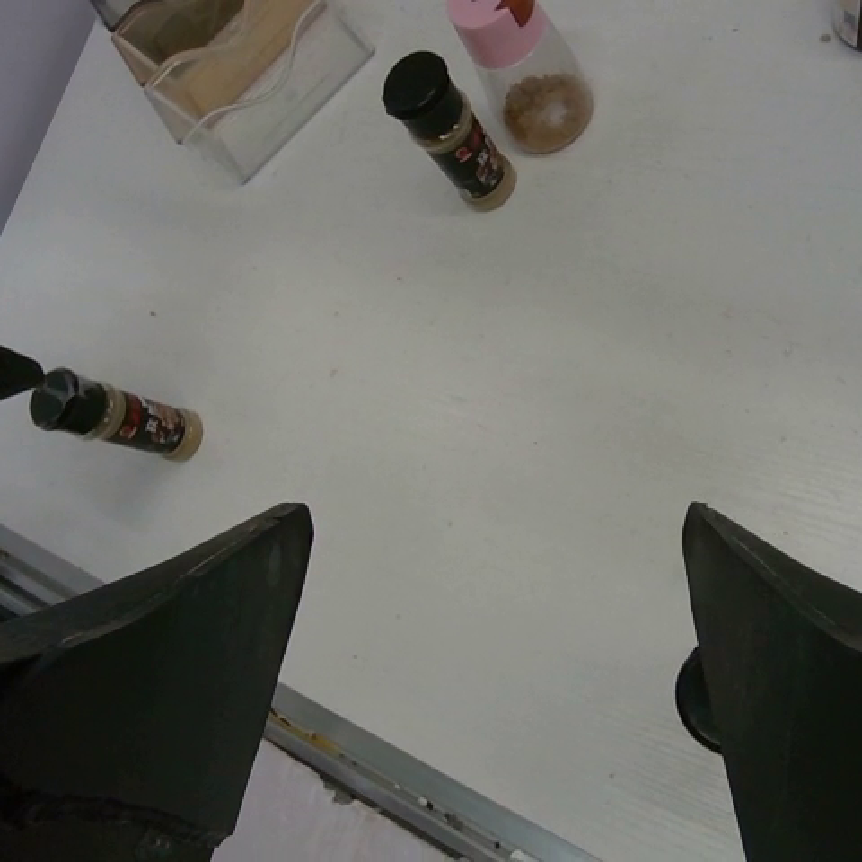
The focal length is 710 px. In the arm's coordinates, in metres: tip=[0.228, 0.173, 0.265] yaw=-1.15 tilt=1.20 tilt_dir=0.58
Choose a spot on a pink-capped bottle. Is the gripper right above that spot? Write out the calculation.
Pink-capped bottle: at (537, 90)
Spot straight below the gripper: (690, 598)
Offset right in the image: about -0.063 m
Offset up in the image: about 0.297 m
Image right, in the arm's axes = (cos(yaw), sin(yaw)) = (cos(-1.15), sin(-1.15)) = (0.408, -0.913)
Image up, in the arm's axes = (-sin(yaw), cos(yaw)) = (0.913, 0.408)
Move = offset right * image right + offset up * image up = -0.063 * (0.408, -0.913) + 0.297 * (0.913, 0.408) = (0.245, 0.179) m
Goal = tip + move = (0.228, 0.173) + (0.245, 0.179) = (0.473, 0.352) m
Length of the move = sqrt(0.245^2 + 0.179^2) = 0.303 m
Lined up (within 0.02 m)? 0.303 >= 0.02, so no
